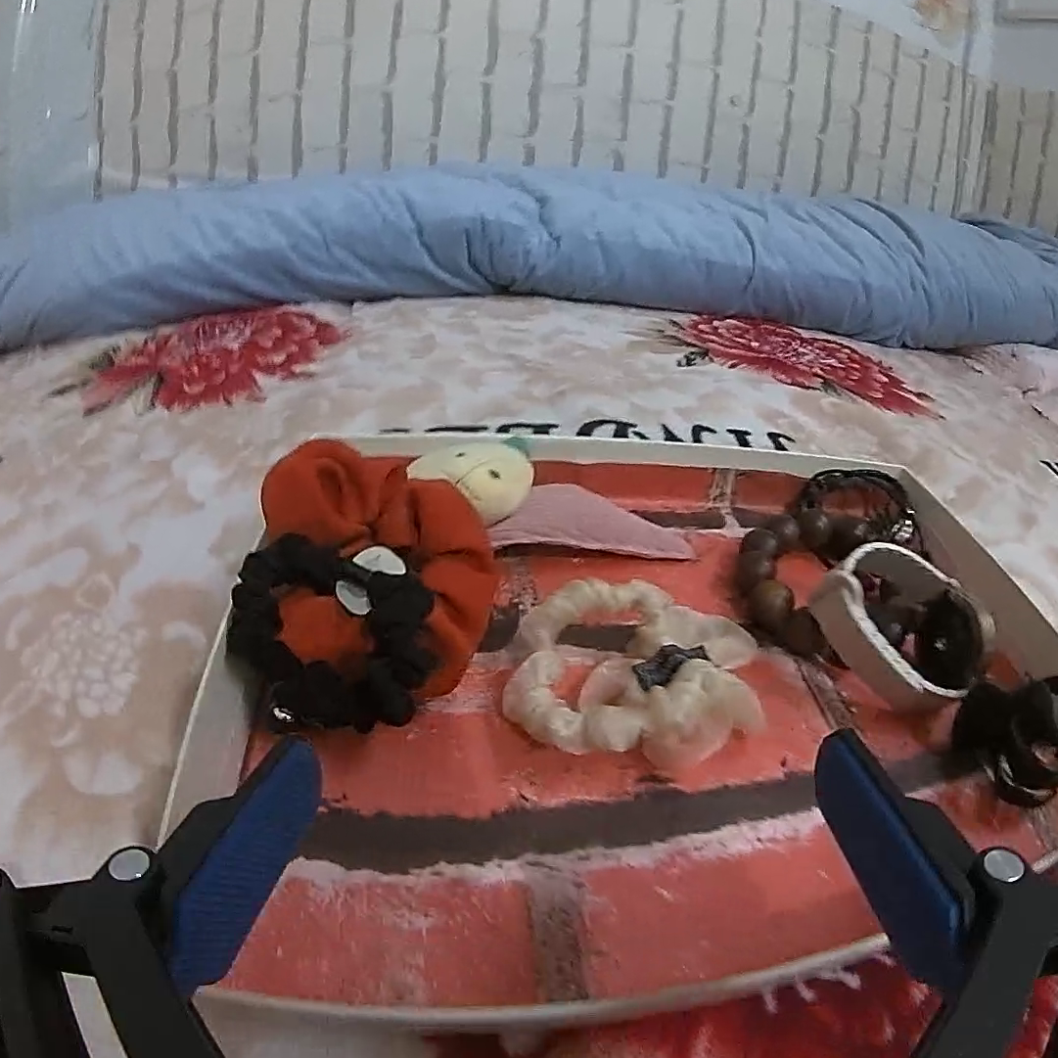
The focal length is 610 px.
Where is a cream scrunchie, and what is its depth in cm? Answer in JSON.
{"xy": [687, 721], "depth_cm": 16.6}
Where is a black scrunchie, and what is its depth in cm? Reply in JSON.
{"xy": [311, 695], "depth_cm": 16.2}
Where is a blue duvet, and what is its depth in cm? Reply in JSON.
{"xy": [850, 266], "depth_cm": 64.7}
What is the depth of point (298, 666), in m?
0.165
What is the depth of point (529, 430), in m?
0.361
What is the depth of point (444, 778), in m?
0.170
